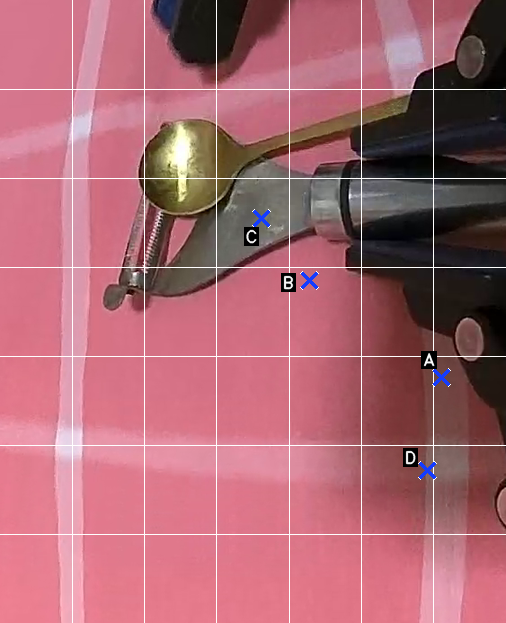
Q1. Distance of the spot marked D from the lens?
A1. approximately 0.117 meters

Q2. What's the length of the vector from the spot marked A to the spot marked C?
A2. approximately 0.058 meters

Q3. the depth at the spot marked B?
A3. approximately 0.135 meters

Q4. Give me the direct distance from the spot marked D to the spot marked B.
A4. approximately 0.054 meters

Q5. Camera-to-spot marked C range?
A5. approximately 0.136 meters

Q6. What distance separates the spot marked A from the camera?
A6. approximately 0.119 meters

